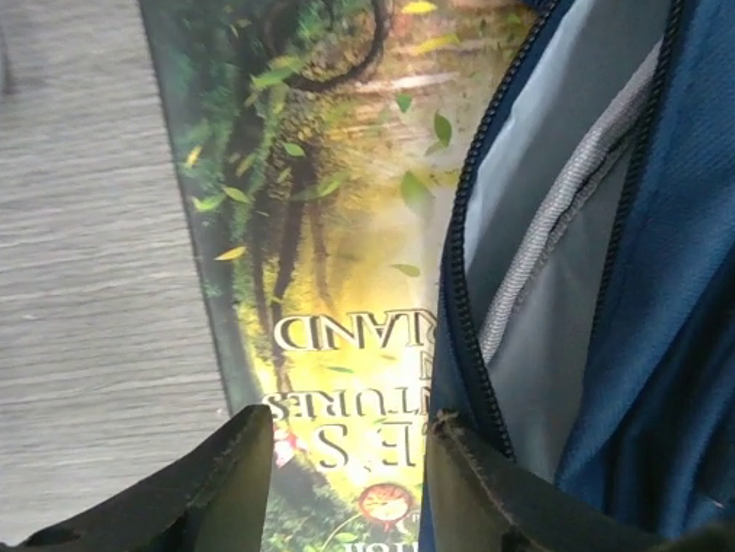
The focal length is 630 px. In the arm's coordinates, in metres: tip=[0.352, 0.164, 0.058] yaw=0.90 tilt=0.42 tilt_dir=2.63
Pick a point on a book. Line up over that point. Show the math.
Book: at (329, 84)
Spot straight below the gripper: (356, 355)
Error right in the image ≈ -0.007 m
Error up in the image ≈ 0.071 m
Image right, in the arm's axes = (cos(yaw), sin(yaw)) = (cos(0.90), sin(0.90)) = (0.622, 0.783)
Image up, in the arm's axes = (-sin(yaw), cos(yaw)) = (-0.783, 0.622)
Move = error right × image right + error up × image up = -0.007 × (0.622, 0.783) + 0.071 × (-0.783, 0.622) = (-0.060, 0.039) m
Goal = tip + move = (0.352, 0.164) + (-0.060, 0.039) = (0.292, 0.203) m
Length of the move = √((-0.060)² + 0.039²) = 0.072 m
Lined up already (within 0.02 m)? 0.072 ≥ 0.02, so no
